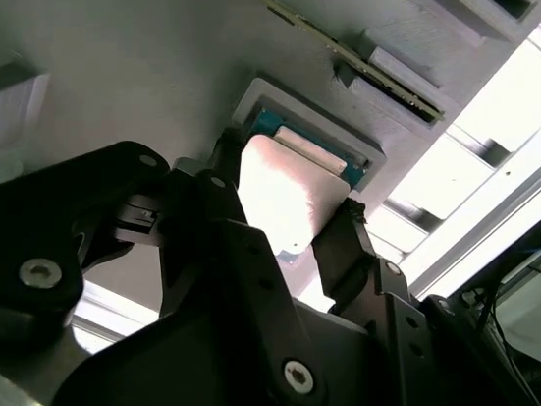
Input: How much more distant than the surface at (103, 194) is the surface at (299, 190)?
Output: The surface at (299, 190) is farther by 5.7 centimetres.
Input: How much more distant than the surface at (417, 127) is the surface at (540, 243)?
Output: The surface at (540, 243) is farther by 81.4 centimetres.
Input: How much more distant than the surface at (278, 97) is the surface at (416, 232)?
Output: The surface at (416, 232) is farther by 5.0 centimetres.
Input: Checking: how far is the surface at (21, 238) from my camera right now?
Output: Its depth is about 6.6 centimetres.
